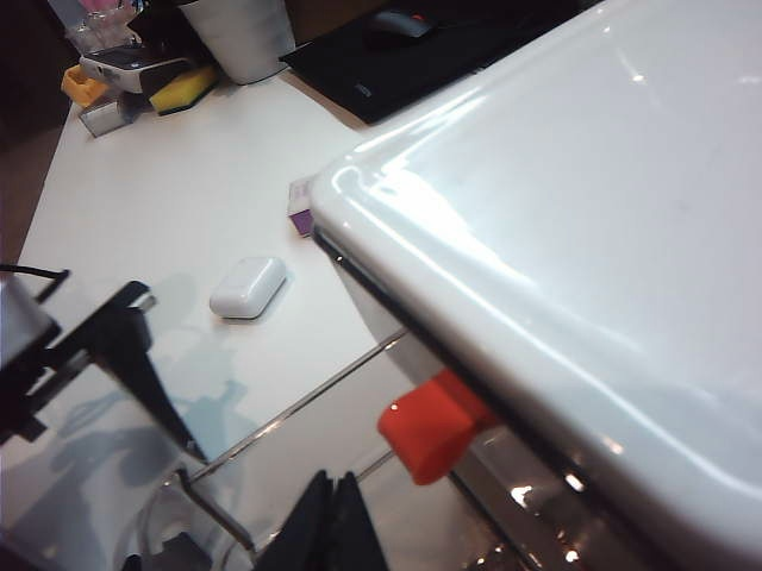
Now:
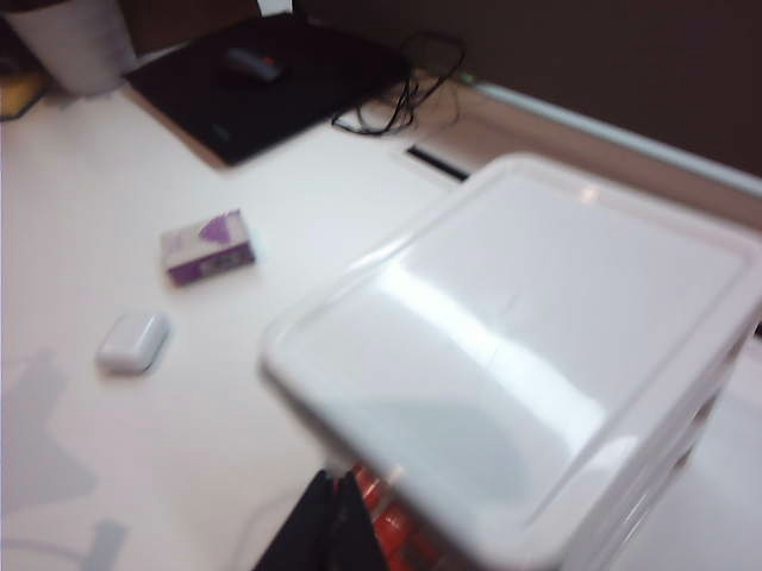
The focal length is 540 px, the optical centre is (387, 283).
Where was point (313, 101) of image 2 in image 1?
[463, 50]
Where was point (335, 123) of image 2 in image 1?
[486, 71]
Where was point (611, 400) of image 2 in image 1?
out of view
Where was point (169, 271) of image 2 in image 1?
[292, 218]
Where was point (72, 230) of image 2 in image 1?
[216, 192]
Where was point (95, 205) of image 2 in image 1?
[241, 170]
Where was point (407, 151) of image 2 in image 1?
hidden
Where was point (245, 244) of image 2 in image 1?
hidden
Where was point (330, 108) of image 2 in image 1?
[481, 56]
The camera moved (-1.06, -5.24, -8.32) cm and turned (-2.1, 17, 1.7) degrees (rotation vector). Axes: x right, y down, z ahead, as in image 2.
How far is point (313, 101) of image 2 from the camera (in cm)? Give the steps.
Match in image 1: (463, 50)
Lens distortion: small
Without the rotation = (463, 50) rotated by (2.1, -17, -1.7) degrees = (294, 25)
Shift in y = 25 - 101 = -76 px
Pixels from centre = 25 - 283 = -258 px
Depth = (focal length · move down - pixels from centre · move ahead) / shift = (540 · (-5.24) - (-258) · (-8.32)) / (-76) = (-2829.6 - 2146.56) / (-76) = -4976.16 / (-76) = 65.5 cm
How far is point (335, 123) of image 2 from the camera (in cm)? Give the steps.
Match in image 1: (486, 71)
Lens distortion: small
Without the rotation = (486, 71) rotated by (2.1, -17, -1.7) degrees = (318, 49)
Shift in y = 49 - 123 = -74 px
Pixels from centre = 49 - 283 = -234 px
Depth = (focal length · move down - pixels from centre · move ahead) / shift = (540 · (-5.24) - (-234) · (-8.32)) / (-74) = (-2829.6 - 1946.88) / (-74) = -4776.48 / (-74) = 64.5 cm
